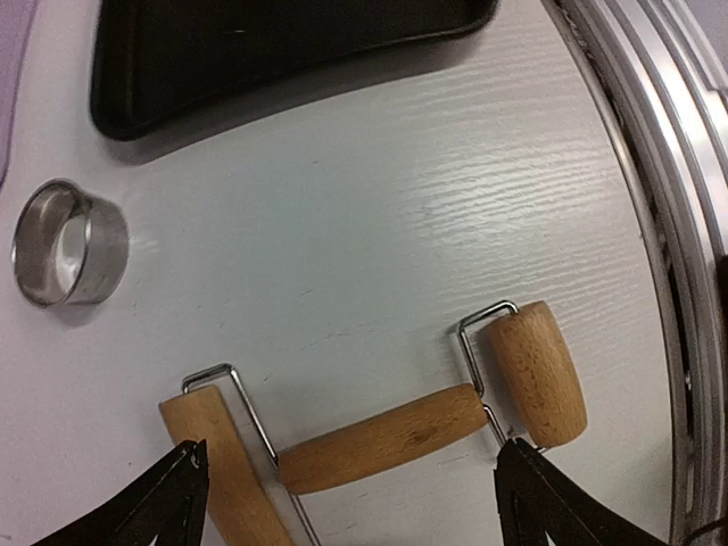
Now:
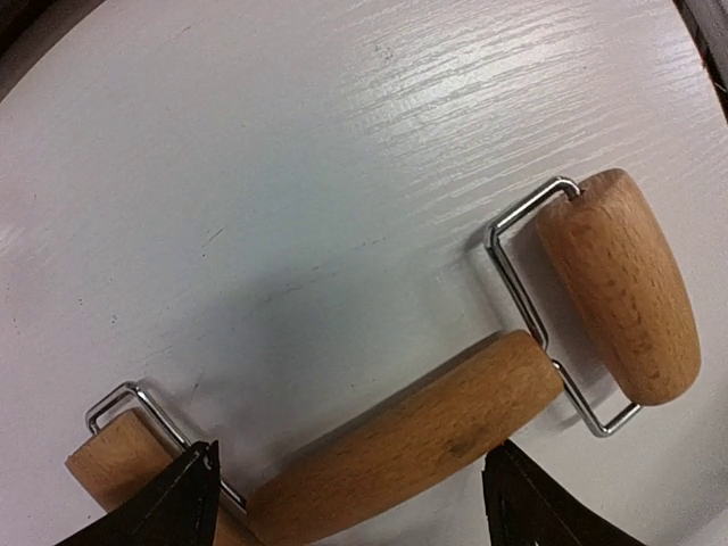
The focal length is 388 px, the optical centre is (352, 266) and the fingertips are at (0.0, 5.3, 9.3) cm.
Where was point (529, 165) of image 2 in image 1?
[496, 291]
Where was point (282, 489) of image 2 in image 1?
[309, 449]
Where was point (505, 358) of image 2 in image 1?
[454, 394]
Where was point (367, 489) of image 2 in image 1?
[362, 453]
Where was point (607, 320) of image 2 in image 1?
[518, 383]
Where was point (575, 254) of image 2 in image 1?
[502, 343]
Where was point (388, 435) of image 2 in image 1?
[379, 424]
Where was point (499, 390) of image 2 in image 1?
[447, 409]
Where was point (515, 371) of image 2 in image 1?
[458, 401]
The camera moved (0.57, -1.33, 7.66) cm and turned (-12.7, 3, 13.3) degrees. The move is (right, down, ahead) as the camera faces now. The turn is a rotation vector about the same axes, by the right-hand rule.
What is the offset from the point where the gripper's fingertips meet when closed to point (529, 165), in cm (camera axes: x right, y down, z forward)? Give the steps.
Match in image 1: (496, 291)
Lens distortion: too large to triangulate
Depth by eye: about 9.7 cm
Right of the camera: about 4.9 cm
Down from the camera: about -2.8 cm
From the fingertips = (right, down, depth) - fingertips = (4.9, -2.8, 9.7) - (0.0, 5.3, 9.3) = (4.9, -8.1, 0.4) cm
Between the fingers? no
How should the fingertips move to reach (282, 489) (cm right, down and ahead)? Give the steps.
Match in image 1: (309, 449)
Lens distortion: large, but it has little effect on this depth
Without the rotation = (309, 449) rotated by (12.7, -3, -13.3) degrees = (323, 360)
Disparity in y = 360 - 489 = -129 px
Pixels from centre = 360 - 266 = 94 px
Depth = (focal length * move down - pixels from centre * move ahead) / disparity = (388 * (-1.33) - 94 * 7.66) / (-129) = (-516.04 - 720.04) / (-129) = -1236.08 / (-129) = 9.6 cm
Right of the camera: about -2.0 cm
Down from the camera: about 6.3 cm
From the fingertips = (right, down, depth) - fingertips = (-2.0, 6.3, 9.6) - (0.0, 5.3, 9.3) = (-2.0, 1.0, 0.3) cm
Between the fingers? maybe
